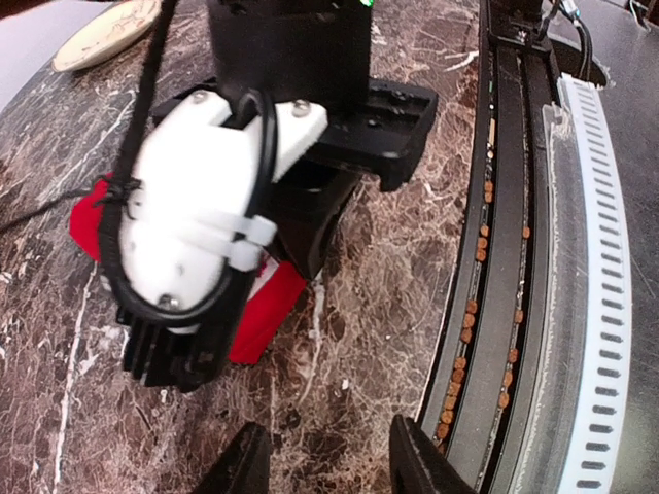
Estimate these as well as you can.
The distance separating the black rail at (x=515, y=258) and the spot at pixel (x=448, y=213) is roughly 5cm.
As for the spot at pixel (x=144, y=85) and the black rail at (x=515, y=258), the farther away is the black rail at (x=515, y=258).
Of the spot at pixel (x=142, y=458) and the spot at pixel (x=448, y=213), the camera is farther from the spot at pixel (x=448, y=213).
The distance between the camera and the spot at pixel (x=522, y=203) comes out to 21cm.
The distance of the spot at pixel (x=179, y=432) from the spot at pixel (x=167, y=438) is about 1cm.
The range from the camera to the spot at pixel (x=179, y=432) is 17cm.
